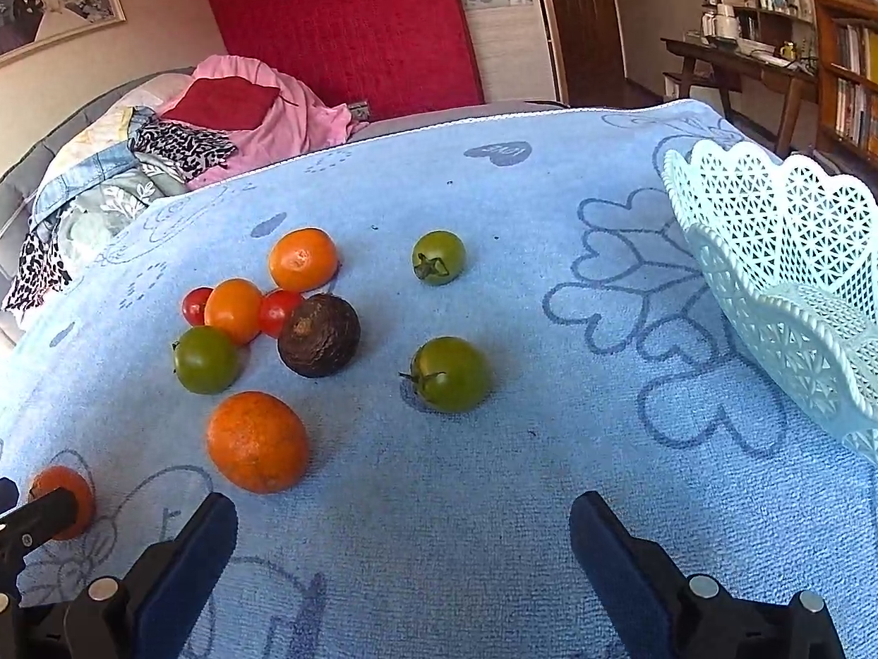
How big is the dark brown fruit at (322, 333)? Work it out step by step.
Physical size ≈ 3.9 cm
Opposite edges: (298, 374), (343, 300)
Apparent size = sqrt((343 - 298)^2 + (374 - 300)^2) = 87 px
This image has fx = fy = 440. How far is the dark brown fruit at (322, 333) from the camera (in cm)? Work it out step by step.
Depth = focal length * physical size / apparent size = 440 * 3.9 / 87 = 19.7 cm
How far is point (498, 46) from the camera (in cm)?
238.3
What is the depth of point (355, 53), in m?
2.350
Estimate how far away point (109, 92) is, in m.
1.481
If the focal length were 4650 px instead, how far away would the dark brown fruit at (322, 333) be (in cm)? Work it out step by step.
Depth = focal length * physical size / apparent size = 4650 * 3.9 / 87 = 208.4 cm
